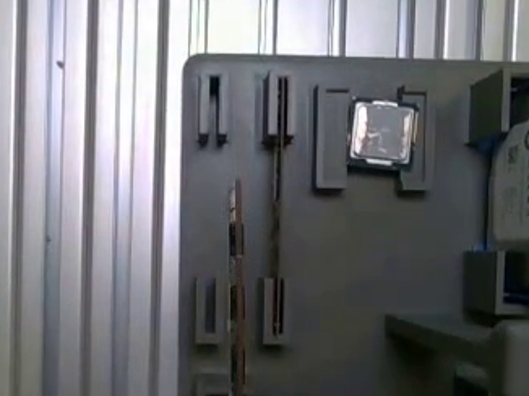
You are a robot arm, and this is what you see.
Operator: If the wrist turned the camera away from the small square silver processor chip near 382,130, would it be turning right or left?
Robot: Left.
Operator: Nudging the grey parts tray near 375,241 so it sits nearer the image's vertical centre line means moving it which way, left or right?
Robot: Left.
